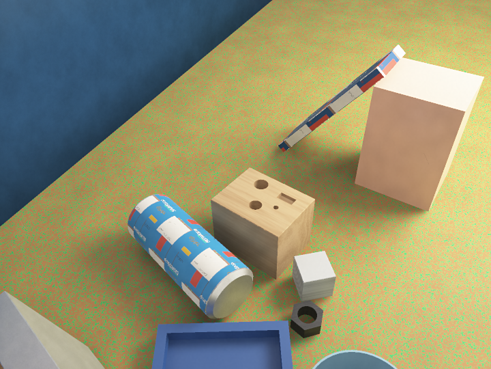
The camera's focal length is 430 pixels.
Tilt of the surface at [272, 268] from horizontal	90 deg
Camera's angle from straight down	48 deg
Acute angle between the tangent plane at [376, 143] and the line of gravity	0 deg
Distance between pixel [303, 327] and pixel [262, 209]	10.8 centimetres
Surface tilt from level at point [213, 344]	0 deg
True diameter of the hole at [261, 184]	1.5 centimetres
